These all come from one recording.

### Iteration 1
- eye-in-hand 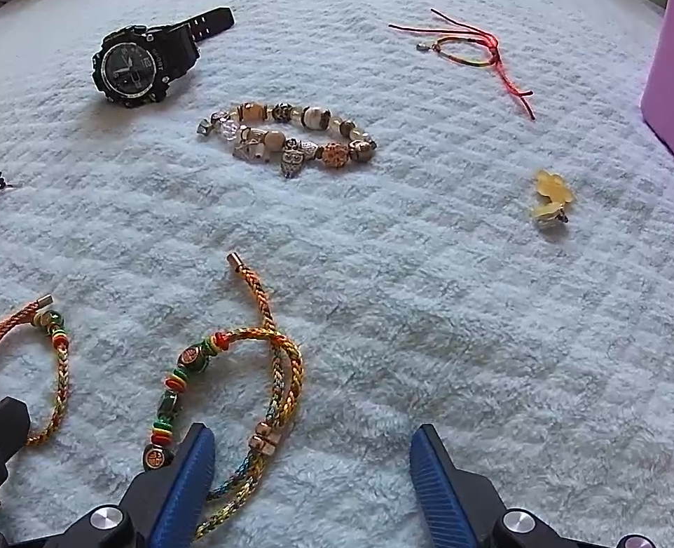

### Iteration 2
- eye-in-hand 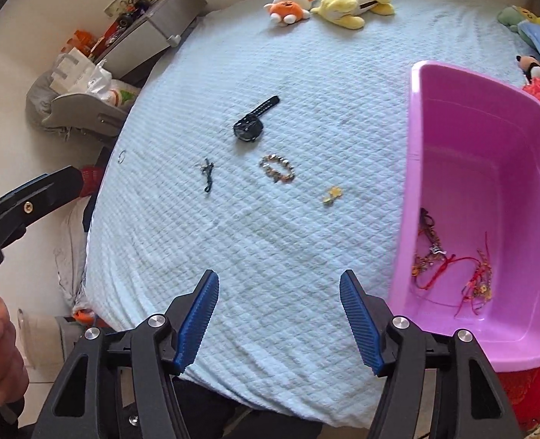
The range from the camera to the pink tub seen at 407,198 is 18.9 centimetres.
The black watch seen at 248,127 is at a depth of 47.4 centimetres.
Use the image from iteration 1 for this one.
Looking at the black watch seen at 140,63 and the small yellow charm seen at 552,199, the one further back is the black watch.
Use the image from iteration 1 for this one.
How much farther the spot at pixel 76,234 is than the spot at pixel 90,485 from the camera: 6.2 centimetres.
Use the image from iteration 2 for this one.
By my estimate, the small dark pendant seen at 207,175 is 53.4 centimetres from the camera.
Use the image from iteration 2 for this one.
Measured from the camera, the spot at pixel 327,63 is 49.0 centimetres away.
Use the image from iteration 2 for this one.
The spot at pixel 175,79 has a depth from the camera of 74.4 centimetres.
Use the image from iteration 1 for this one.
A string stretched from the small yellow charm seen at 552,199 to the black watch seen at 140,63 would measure 23.7 centimetres.
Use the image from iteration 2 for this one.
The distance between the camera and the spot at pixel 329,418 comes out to 29.8 centimetres.
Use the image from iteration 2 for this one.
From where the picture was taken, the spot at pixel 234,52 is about 64.5 centimetres away.
